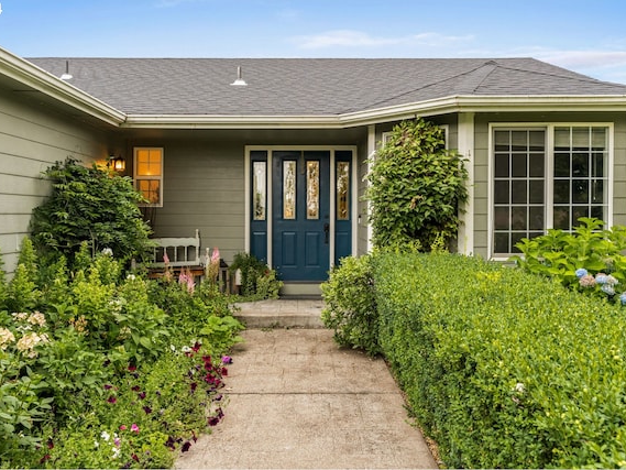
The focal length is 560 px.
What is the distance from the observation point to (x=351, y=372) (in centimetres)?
493

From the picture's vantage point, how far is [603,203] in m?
6.16

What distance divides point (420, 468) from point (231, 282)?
5.30 meters

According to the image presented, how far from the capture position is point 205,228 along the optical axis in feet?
27.3

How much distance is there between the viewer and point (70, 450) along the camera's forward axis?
2818mm

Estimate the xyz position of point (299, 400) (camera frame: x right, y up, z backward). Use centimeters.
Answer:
(-10, -124, -421)

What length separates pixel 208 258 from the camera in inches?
297

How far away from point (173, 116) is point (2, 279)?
351cm

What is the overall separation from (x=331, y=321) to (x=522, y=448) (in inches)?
156

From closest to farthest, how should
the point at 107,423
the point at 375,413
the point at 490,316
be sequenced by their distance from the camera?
the point at 490,316, the point at 107,423, the point at 375,413

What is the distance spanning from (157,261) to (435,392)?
5.89 meters

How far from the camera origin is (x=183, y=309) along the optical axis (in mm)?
5861

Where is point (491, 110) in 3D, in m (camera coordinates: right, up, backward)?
(1.86, 1.30, -5.87)

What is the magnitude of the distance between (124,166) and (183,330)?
3438 millimetres

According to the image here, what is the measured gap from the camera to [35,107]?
5.30 meters

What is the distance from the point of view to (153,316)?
15.9 feet

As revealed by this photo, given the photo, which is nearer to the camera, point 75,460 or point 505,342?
point 505,342

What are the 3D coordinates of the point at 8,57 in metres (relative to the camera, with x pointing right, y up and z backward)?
(-2.22, 1.29, -4.05)

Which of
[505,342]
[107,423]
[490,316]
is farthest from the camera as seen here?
[107,423]

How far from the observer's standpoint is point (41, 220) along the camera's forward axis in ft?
17.6

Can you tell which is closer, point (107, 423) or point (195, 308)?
point (107, 423)

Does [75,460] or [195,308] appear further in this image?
[195,308]

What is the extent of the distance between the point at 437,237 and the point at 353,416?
2757 millimetres
